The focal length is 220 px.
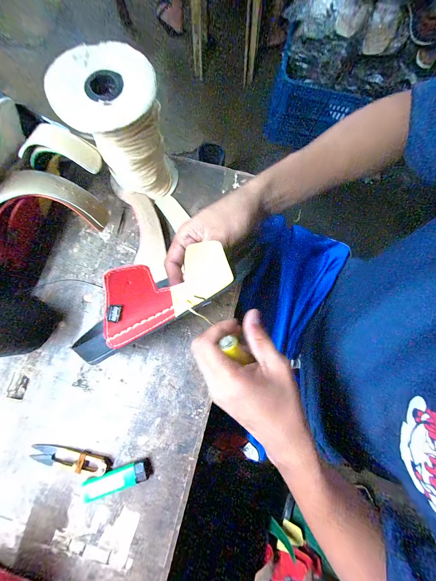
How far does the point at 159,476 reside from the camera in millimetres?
283

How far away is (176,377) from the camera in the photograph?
0.999 ft

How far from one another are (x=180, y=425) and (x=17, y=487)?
216 millimetres

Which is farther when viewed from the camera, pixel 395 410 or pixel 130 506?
pixel 395 410

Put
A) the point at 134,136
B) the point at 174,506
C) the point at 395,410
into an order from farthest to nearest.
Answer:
the point at 395,410 > the point at 174,506 > the point at 134,136

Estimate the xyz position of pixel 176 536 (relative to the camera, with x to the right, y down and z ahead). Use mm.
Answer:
(-50, 297, 271)

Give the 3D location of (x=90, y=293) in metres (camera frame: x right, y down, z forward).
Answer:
(-0.184, 0.004, 0.323)

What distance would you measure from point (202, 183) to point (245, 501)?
894 millimetres

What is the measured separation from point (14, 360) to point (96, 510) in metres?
0.220

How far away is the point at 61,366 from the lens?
0.307 m

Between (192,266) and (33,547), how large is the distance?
0.387 meters

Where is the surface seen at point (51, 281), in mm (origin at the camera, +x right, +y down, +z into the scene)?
(-243, -13, 326)

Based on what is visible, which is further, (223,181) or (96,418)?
(223,181)

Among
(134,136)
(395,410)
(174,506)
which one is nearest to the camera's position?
(134,136)

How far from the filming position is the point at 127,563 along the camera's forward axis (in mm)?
267

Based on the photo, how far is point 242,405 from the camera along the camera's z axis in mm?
192

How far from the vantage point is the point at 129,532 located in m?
0.272

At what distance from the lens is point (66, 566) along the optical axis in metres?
0.266

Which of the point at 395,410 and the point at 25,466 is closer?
the point at 25,466

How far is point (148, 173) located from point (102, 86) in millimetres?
98

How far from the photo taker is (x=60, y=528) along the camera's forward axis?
10.73 inches

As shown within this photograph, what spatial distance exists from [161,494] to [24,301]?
0.311m

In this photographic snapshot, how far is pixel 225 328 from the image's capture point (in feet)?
0.690
